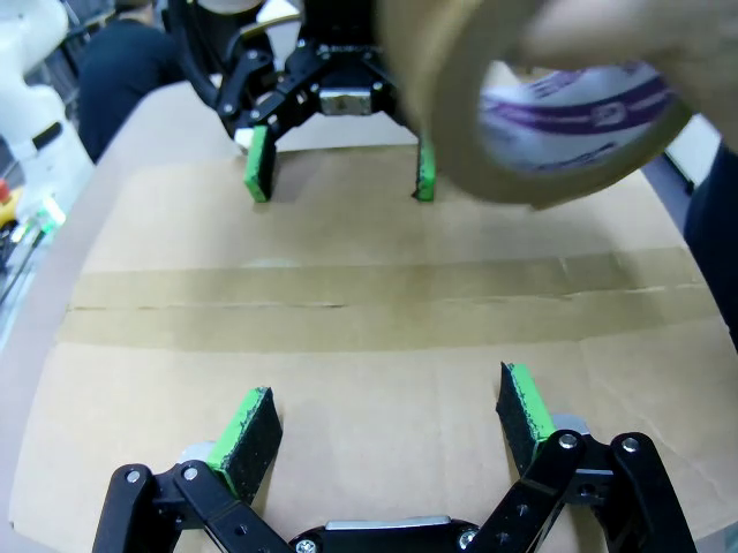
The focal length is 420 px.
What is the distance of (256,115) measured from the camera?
8.39 inches

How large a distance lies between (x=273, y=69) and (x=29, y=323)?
1.086ft

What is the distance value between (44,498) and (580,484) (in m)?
0.190

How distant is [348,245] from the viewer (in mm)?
200

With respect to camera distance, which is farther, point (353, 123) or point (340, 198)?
point (353, 123)

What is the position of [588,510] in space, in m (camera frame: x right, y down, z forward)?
(0.072, 0.074, 0.111)

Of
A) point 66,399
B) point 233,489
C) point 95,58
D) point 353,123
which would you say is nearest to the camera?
point 233,489

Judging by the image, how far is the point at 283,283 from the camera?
0.186 meters

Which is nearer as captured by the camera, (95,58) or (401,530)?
(401,530)

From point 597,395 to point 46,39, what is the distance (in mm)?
773

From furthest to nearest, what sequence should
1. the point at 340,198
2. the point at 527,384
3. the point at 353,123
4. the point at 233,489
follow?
the point at 353,123 → the point at 340,198 → the point at 527,384 → the point at 233,489

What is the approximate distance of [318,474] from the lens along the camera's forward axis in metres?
0.134

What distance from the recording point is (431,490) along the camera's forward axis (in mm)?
128

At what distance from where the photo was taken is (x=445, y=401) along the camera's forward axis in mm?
149

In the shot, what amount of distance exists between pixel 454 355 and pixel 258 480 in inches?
3.41

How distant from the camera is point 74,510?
0.115 meters

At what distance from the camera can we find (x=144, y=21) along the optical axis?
133.6 centimetres

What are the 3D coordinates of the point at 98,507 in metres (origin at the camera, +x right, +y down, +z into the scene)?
(-0.101, 0.082, 0.118)

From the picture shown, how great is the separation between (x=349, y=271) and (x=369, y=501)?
10.1cm

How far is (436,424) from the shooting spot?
14.3 centimetres

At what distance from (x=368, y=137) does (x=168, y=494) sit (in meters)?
0.427

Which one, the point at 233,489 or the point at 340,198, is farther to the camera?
the point at 340,198

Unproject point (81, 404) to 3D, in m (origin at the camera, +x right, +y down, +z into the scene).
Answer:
(-0.125, 0.051, 0.147)
